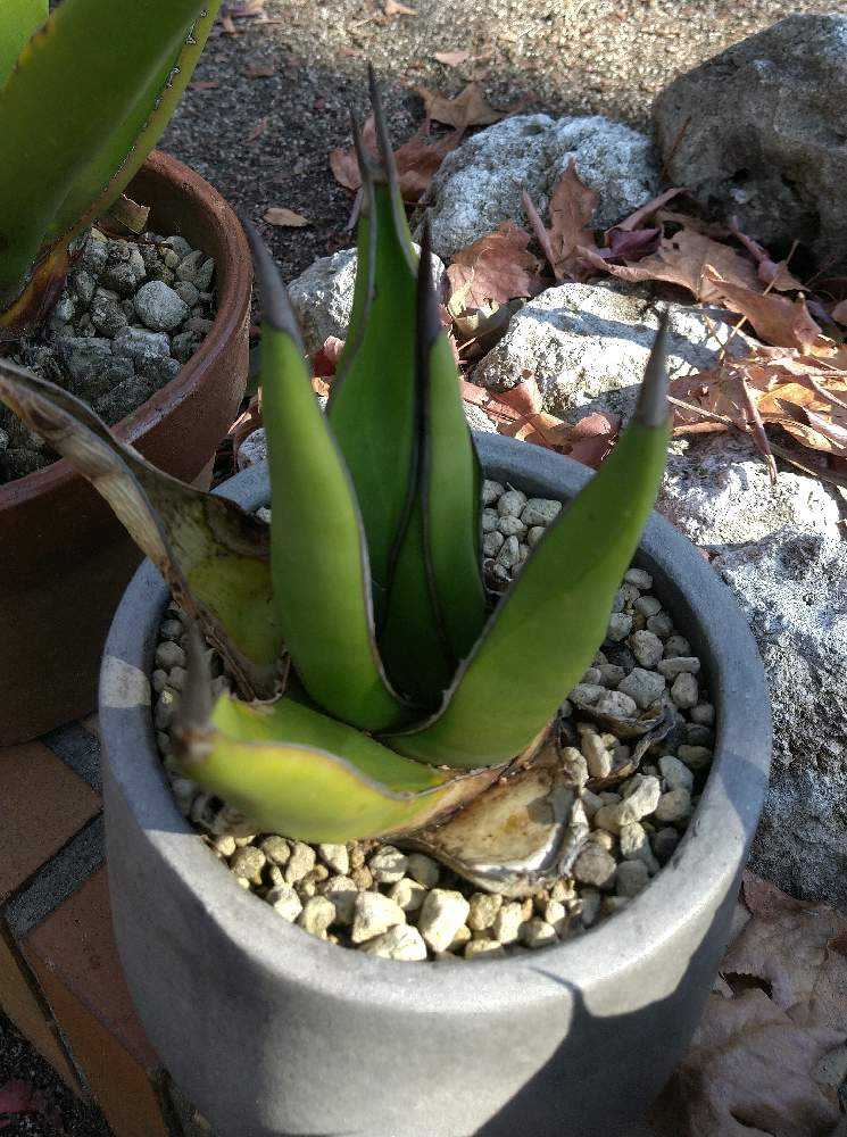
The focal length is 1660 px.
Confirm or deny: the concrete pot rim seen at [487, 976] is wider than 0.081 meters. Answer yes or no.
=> Yes
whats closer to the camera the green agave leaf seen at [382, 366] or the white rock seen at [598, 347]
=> green agave leaf
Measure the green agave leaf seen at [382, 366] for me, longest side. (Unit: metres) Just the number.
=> 0.168
